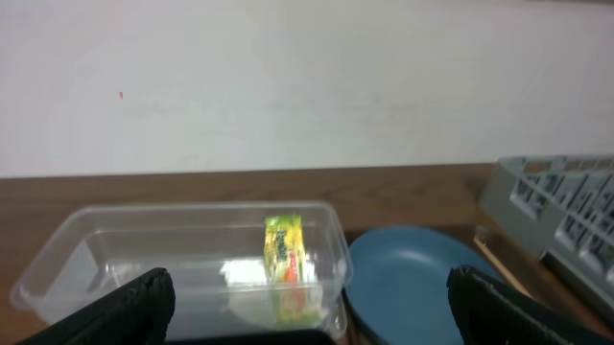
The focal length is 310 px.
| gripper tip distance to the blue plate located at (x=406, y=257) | 0.404 m |
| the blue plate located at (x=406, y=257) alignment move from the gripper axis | 0.143 m to the right, 0.243 m down |
